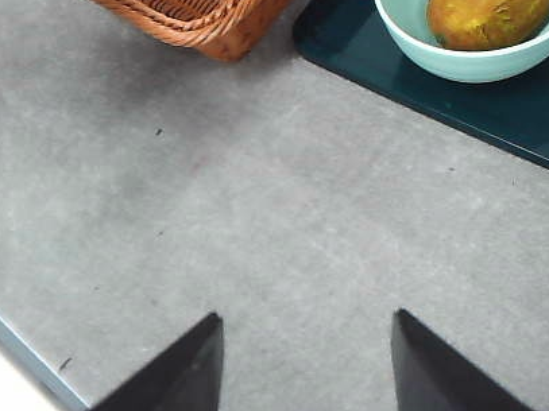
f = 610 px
> With col = 1 - int(2 * x / width), which index would the fruit seen at (493, 4) get, column 0 or column 1?
column 0
> Should a stitched panorama frame go on the right or left edge to reveal more space on the side of the gripper opposite the fruit seen at (493, 4)?
left
